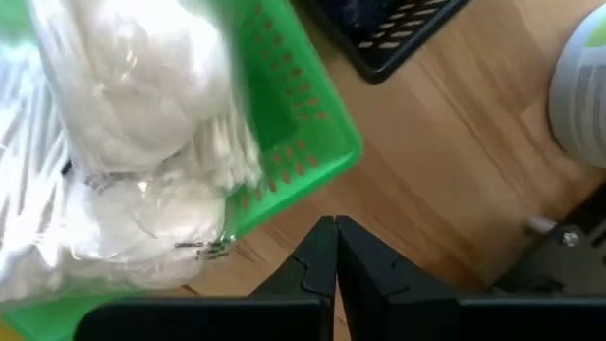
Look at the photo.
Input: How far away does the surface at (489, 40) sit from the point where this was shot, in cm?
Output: Estimated at 18.6 cm.
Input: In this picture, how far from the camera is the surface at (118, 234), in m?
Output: Estimated at 0.100 m.
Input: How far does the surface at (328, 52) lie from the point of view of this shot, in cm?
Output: Approximately 17.3 cm.
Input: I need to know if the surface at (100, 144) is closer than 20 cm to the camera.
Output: yep
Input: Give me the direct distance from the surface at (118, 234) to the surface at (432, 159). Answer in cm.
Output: roughly 17.4 cm
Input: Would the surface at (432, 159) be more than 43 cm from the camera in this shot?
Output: nope
